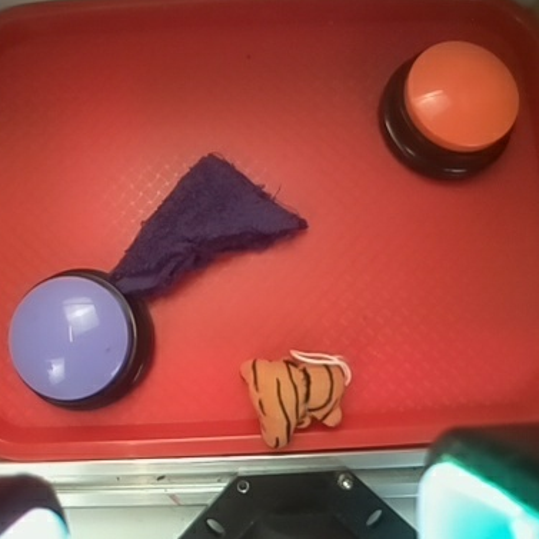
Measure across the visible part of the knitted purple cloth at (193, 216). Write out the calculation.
Real size ≈ 5.1 cm
Edge pixels: (178, 182), (212, 260)
Size in the image = √((212 − 178)² + (260 − 182)²) = 85 px
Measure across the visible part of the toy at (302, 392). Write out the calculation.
Real size ≈ 5.9 cm
Edge pixels: (255, 408), (351, 376)
Size in the image = √((351 − 255)² + (408 − 376)²) = 101 px
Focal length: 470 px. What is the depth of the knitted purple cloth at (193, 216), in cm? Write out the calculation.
Depth = focal length × real size / size in the image = 470 × 5.1 / 85 = 28.2 cm
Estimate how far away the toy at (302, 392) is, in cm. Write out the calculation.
Depth = focal length × real size / size in the image = 470 × 5.9 / 101 = 27.5 cm
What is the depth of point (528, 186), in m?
0.309
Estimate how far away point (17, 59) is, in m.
0.310
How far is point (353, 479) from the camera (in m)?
0.271
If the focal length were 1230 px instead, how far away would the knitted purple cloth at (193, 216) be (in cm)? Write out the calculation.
Depth = focal length × real size / size in the image = 1230 × 5.1 / 85 = 73.8 cm
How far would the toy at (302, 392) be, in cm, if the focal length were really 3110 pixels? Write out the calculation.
Depth = focal length × real size / size in the image = 3110 × 5.9 / 101 = 181.7 cm
